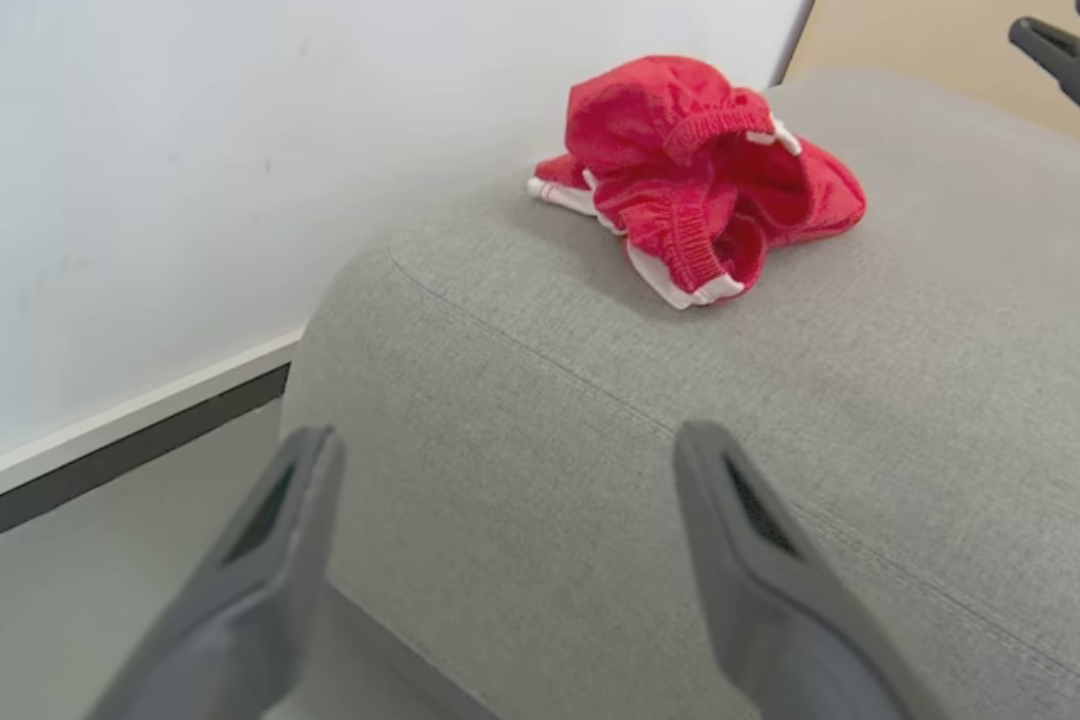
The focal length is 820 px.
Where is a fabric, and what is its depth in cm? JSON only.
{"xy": [973, 374], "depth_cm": 43.1}
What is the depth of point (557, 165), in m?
0.51
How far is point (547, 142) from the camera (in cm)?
104.2
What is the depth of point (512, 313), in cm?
44.0
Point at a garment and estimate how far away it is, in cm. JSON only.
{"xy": [682, 164], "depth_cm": 42.2}
